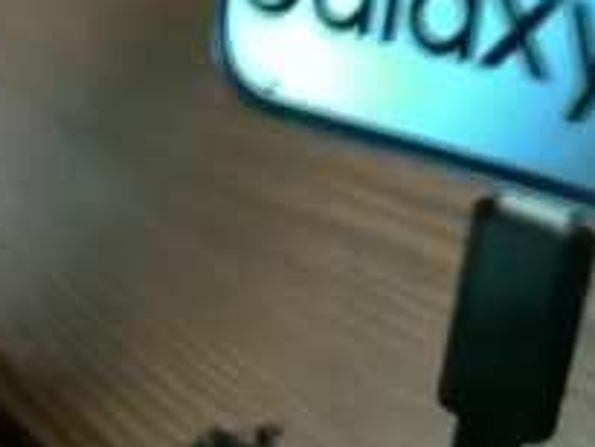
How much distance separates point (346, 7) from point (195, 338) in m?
0.303

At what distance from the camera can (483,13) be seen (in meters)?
0.078

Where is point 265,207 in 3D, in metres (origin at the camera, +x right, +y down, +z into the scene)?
(-0.010, -0.006, 0.360)

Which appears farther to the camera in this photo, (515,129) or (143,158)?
(143,158)

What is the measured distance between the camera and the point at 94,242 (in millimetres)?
413

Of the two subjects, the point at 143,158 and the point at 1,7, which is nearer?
the point at 143,158

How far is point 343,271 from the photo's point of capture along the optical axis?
339 millimetres

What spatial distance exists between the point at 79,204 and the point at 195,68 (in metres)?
0.081

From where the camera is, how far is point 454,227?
1.025 ft

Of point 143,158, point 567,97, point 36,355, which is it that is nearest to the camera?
point 567,97

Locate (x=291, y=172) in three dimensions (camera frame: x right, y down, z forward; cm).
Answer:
(-0.1, -1.9, 35.3)

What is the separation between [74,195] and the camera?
420 mm

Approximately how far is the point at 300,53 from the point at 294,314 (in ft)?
0.872

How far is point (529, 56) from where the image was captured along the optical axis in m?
0.076

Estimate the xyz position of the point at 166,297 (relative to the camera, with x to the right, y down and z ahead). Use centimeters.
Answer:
(-4.8, 2.8, 38.9)

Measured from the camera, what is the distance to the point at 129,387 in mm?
400

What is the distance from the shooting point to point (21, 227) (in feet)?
1.436

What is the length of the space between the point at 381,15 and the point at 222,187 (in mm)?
290

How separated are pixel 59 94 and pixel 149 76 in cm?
5.1

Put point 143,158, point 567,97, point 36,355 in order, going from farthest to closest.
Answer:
1. point 36,355
2. point 143,158
3. point 567,97

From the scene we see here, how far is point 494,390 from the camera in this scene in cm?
8.9

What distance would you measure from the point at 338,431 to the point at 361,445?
0.010 meters
